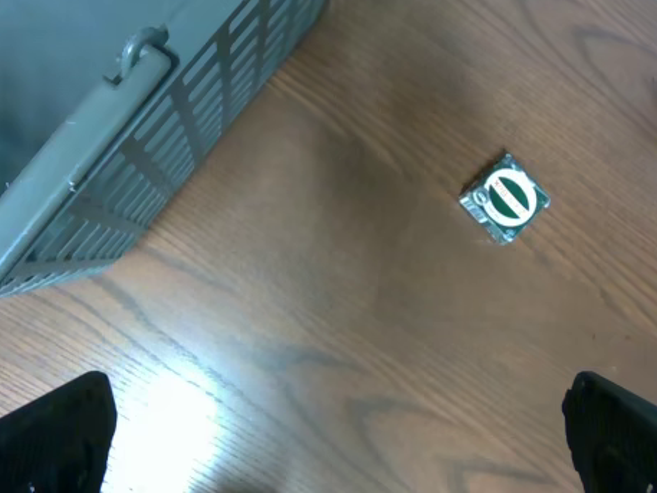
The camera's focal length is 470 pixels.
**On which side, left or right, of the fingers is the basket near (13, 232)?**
Left, judging by the image.

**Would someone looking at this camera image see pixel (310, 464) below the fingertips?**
Yes.

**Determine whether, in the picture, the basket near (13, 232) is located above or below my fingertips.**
In the picture, the basket near (13, 232) is above the fingertips.

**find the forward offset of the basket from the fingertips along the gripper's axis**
Approximately 0.073 m.

